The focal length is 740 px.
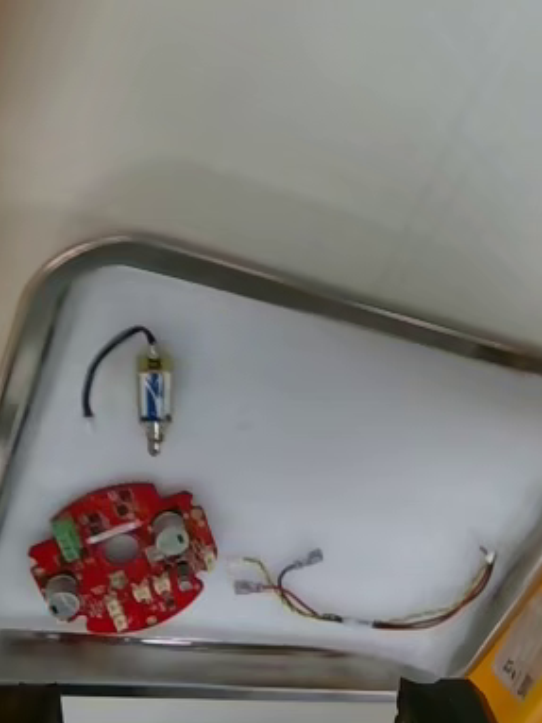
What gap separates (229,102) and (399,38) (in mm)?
74

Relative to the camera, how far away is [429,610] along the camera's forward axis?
0.489m

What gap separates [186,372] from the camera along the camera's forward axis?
0.343m

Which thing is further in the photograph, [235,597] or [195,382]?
[235,597]

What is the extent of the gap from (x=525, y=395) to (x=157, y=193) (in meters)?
0.236

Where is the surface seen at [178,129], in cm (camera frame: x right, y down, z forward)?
(-3.7, -9.2, 29.0)

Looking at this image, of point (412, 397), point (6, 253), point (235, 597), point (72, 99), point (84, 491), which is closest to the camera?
point (72, 99)

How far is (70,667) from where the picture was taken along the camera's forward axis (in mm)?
395

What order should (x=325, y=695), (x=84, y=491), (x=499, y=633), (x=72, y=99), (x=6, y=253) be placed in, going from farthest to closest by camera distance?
(x=499, y=633) → (x=325, y=695) → (x=84, y=491) → (x=6, y=253) → (x=72, y=99)

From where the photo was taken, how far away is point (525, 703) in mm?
492

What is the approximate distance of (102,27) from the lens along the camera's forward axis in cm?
26.3

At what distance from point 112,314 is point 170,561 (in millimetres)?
144

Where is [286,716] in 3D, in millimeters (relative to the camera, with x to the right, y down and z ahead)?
(10, 248, 520)

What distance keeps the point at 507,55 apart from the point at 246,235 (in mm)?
134

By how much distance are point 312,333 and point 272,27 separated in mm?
136

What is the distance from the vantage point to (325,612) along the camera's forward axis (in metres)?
0.462

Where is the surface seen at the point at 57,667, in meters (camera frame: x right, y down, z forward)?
(-0.114, 0.164, 0.392)

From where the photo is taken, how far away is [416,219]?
34.6 cm

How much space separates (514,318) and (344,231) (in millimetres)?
117

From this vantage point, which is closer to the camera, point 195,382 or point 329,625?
point 195,382

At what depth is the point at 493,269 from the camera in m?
0.375

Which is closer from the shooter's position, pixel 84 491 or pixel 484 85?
pixel 484 85

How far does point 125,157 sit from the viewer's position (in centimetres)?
28.9
